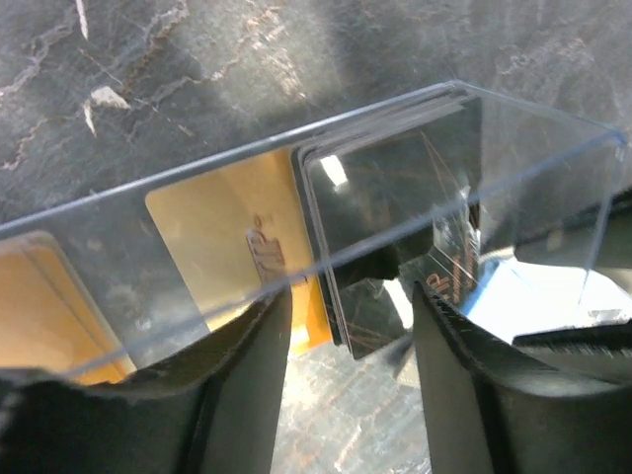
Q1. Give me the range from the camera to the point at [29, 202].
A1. About 115 millimeters

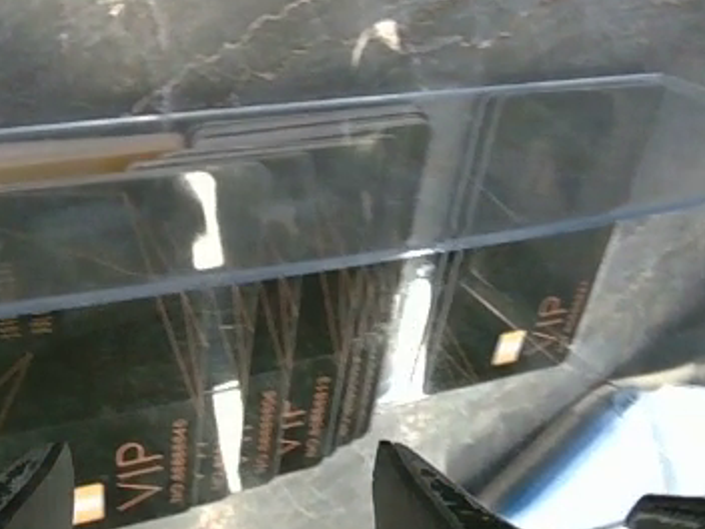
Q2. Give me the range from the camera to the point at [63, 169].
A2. About 154 millimeters

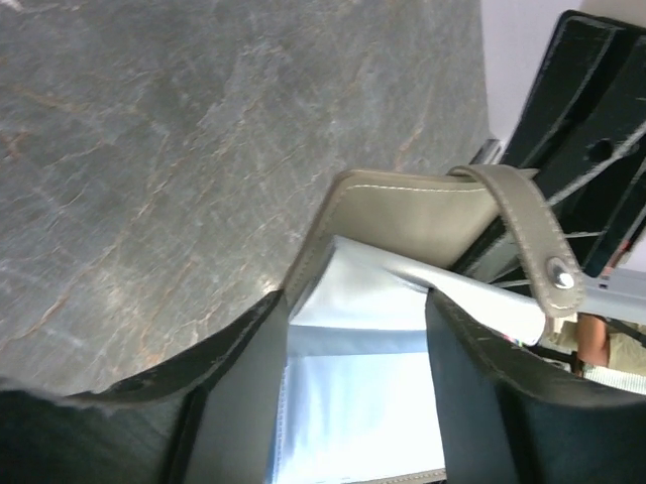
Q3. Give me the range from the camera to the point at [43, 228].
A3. About 225 millimeters

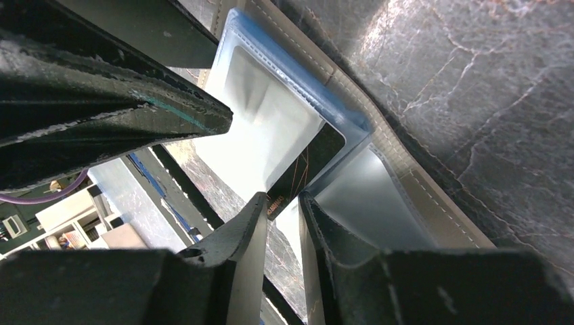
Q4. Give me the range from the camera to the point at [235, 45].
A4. About 117 millimeters

